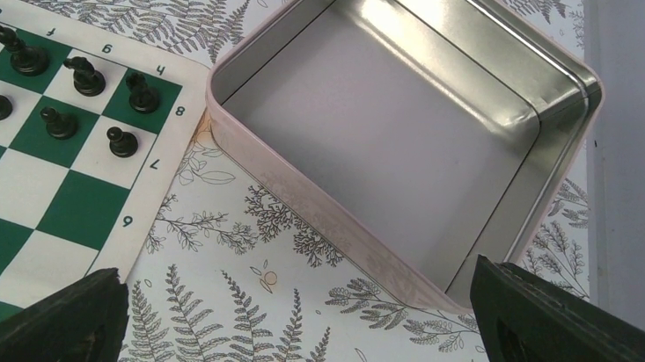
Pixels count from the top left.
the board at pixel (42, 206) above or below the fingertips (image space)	above
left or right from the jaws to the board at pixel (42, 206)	left
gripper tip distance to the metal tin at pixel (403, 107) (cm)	20.1
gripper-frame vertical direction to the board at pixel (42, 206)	down
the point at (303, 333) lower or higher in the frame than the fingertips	lower
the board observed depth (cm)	20.8
